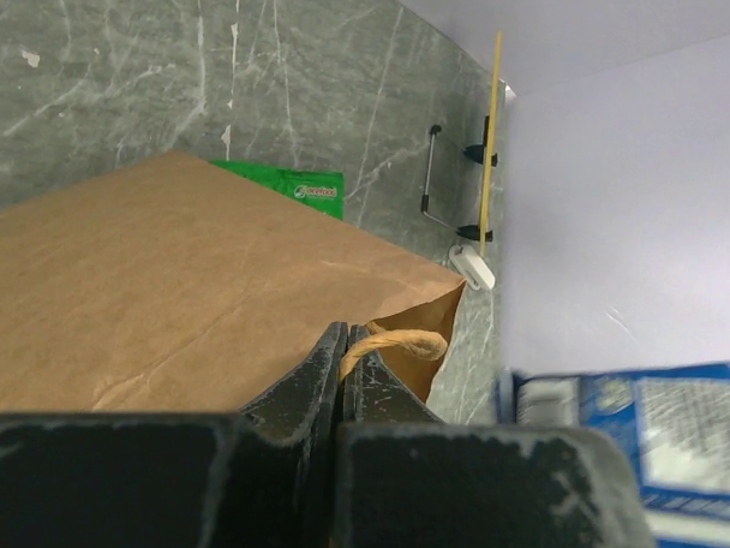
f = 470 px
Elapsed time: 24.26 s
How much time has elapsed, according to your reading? The elapsed time is 24.26 s.
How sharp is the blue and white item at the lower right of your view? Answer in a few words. Blurry and out of focus
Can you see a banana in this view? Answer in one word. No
What's the z-distance of the surface at (311, 524) from the camera? Answer in m. Digits only. 0.066
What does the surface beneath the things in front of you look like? It is a grey-green, marble-patterned surface with pale veins and some chipped spots.
how far away is the spot at (609, 214) from the camera in this shot
Answer in m. Digits only. 0.837
please estimate depth for the surface at (582, 329)
Answer in m. Digits only. 0.857
Estimate the distance from the camera to the small white block at (473, 266). Answer in m. Digits only. 0.790
